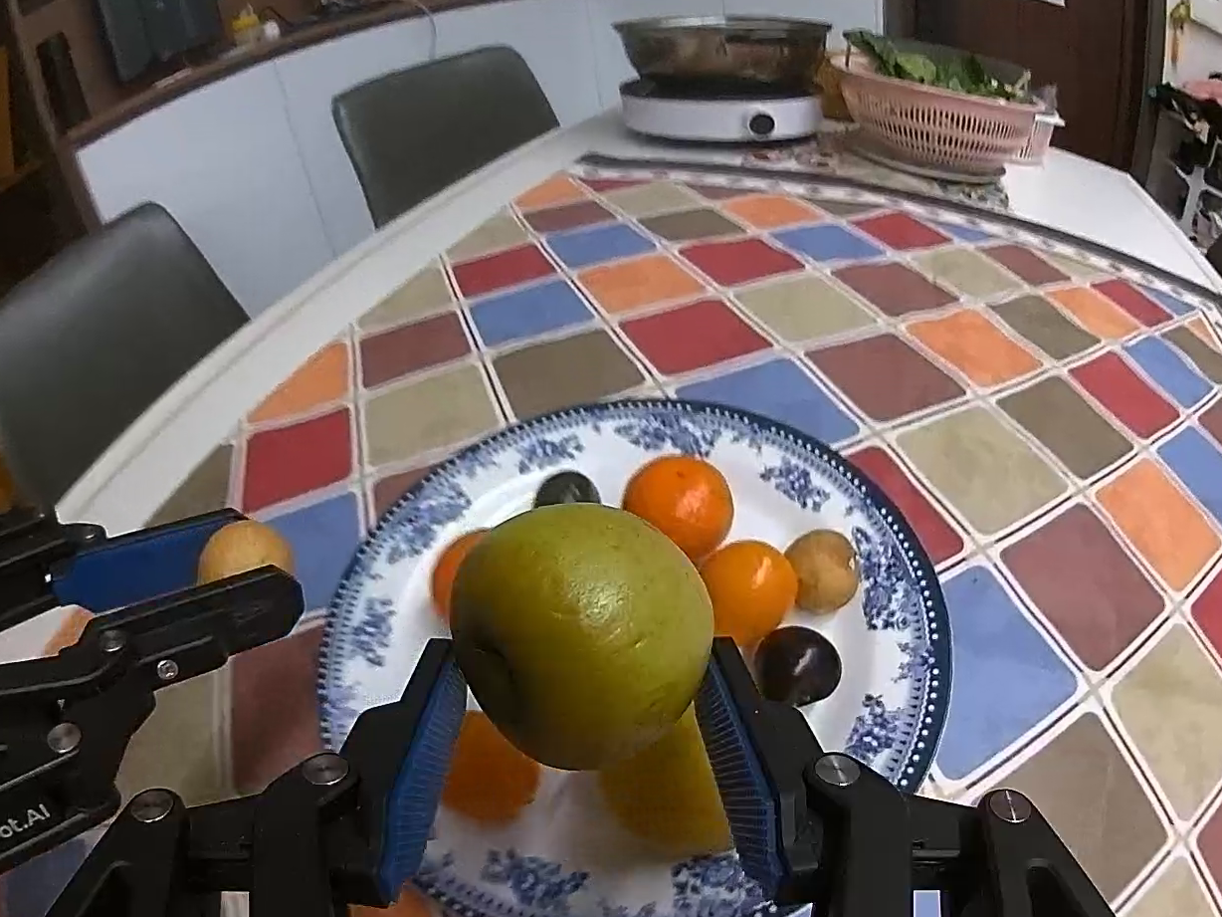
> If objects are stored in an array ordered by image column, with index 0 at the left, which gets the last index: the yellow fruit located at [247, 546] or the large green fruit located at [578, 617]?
The large green fruit.
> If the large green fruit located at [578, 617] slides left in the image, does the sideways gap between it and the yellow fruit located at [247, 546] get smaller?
Yes.
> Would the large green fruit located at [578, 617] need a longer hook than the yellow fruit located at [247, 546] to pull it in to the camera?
No.
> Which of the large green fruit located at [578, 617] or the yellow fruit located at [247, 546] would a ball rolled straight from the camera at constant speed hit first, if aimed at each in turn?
The large green fruit.
